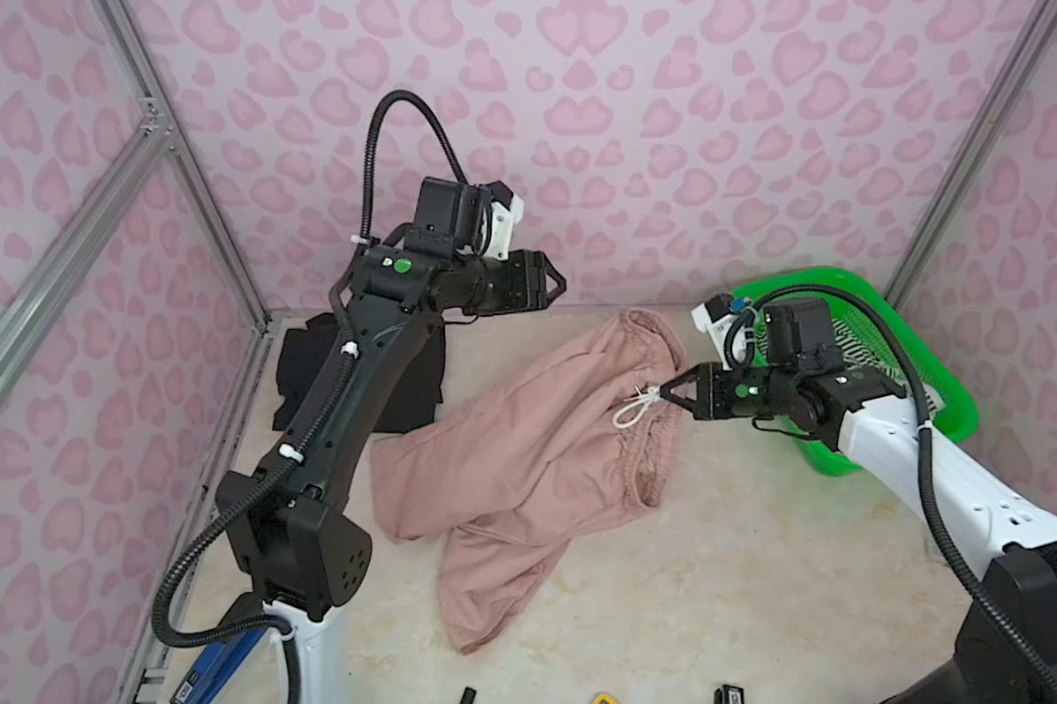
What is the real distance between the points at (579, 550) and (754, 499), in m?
0.276
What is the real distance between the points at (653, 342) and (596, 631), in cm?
38.6
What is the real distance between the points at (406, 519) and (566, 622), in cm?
26.8
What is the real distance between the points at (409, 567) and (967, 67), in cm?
105.0
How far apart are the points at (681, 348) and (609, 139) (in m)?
0.372
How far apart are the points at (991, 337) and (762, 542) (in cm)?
48.3
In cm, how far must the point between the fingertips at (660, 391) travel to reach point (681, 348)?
6.2
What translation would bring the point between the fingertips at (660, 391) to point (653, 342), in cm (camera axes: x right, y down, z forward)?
-0.1, -6.3, 3.9
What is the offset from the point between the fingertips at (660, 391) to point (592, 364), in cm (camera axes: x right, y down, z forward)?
-8.2, -3.4, 5.8
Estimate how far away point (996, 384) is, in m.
1.001
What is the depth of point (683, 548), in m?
0.942
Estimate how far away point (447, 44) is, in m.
0.903
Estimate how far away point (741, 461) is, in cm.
102.6
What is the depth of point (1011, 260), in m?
0.962
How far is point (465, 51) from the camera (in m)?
0.912
